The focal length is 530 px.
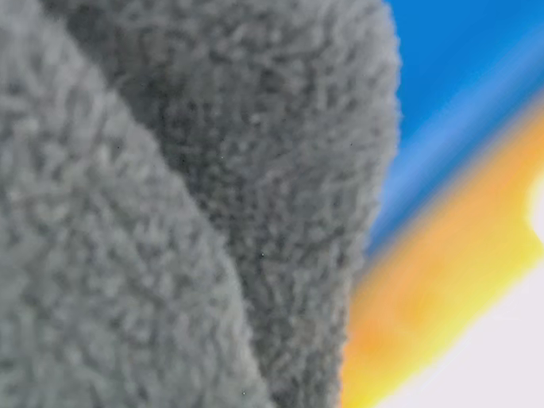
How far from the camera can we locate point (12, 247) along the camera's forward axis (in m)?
0.063

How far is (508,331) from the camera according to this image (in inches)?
8.94

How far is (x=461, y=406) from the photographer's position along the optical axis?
235mm

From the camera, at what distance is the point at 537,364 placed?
244 mm

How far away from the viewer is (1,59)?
5.8cm

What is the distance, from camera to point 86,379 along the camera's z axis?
68 mm

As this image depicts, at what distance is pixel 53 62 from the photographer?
2.43 inches

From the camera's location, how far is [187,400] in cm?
7.3

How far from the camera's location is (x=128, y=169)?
0.067 meters
